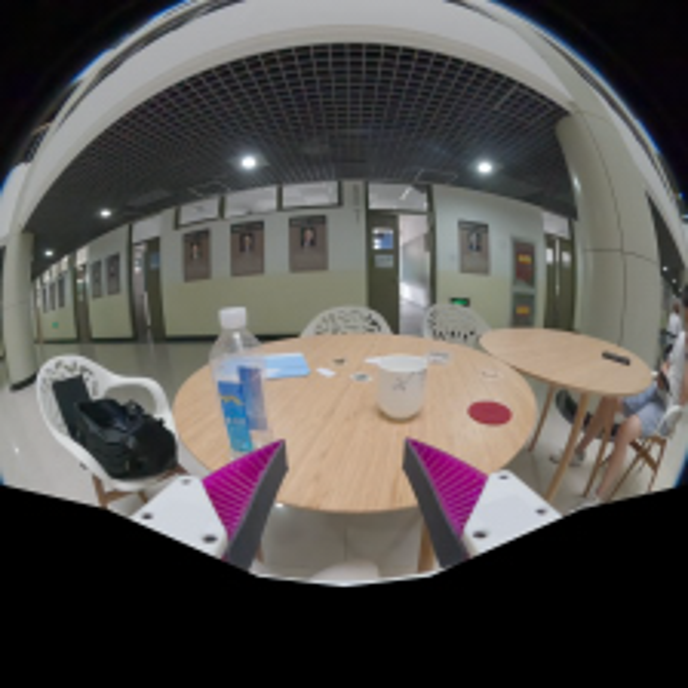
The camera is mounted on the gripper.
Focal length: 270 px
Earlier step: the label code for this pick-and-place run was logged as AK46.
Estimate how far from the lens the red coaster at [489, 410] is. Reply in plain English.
Roughly 0.47 m.

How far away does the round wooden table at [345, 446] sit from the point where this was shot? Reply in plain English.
0.39 m, roughly.

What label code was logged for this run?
AK46

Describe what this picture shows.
A gripper with two magenta-lined fingers faces a round wooden table holding several objects, in an indoor hall with framed portraits on the walls.

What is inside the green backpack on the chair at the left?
The bag is black, not green; its contents can't be seen.

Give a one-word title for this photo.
Tabletop

